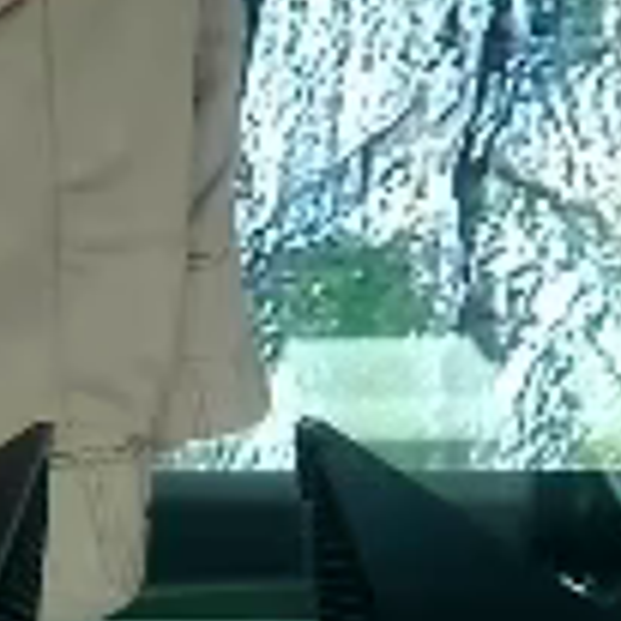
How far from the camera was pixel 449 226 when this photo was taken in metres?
0.291

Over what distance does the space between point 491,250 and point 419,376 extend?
0.031 metres

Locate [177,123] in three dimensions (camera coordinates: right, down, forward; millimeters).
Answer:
(-23, -33, 257)

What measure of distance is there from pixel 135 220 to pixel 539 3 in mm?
86

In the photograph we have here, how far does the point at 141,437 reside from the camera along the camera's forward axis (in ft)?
0.914

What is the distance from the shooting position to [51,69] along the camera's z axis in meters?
0.256

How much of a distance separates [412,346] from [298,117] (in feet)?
0.172

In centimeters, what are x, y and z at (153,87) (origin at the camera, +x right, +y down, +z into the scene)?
(-2.8, -4.0, 25.6)

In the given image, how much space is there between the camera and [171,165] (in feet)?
0.846

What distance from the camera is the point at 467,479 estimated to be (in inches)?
12.15

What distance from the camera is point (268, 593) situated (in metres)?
0.324

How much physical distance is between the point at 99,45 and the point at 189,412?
0.074m

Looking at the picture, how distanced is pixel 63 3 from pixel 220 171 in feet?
0.141

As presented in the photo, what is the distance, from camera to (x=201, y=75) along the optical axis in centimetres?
25.9

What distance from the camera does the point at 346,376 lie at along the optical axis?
303 mm

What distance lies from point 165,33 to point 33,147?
3.2cm

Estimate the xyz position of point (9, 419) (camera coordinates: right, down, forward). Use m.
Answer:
(-0.057, 0.021, 0.275)

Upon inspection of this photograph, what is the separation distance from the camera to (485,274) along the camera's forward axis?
0.962 ft
